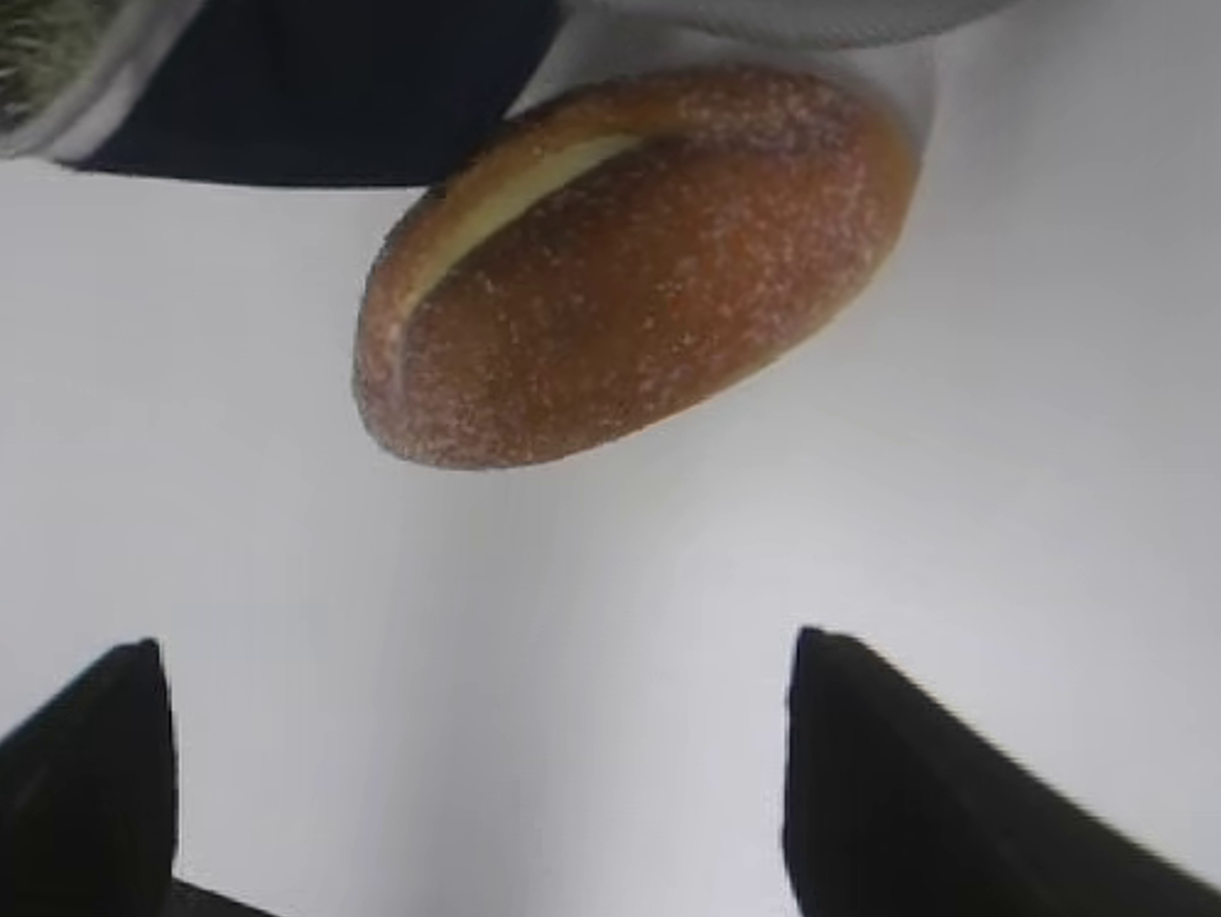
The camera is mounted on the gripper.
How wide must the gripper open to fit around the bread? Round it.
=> Roughly 6 cm.
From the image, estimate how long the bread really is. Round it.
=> My estimate is 11 cm.
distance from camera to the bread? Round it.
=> Somewhere near 20 cm.
